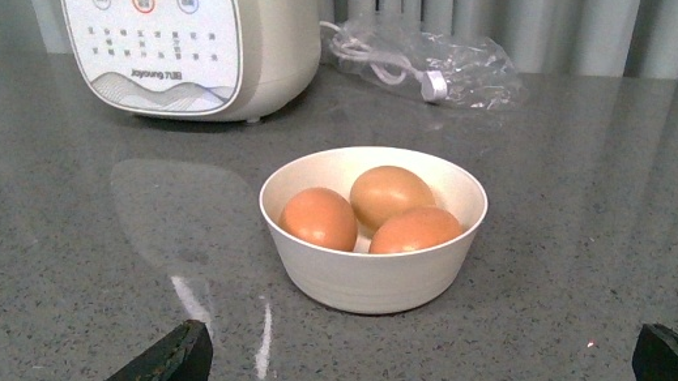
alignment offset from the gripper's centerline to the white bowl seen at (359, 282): 0.5 inches left, 2.9 inches down
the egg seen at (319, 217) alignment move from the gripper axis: 1.4 inches left, 2.5 inches down
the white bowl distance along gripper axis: 4.6 inches
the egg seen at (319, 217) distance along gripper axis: 6.2 inches
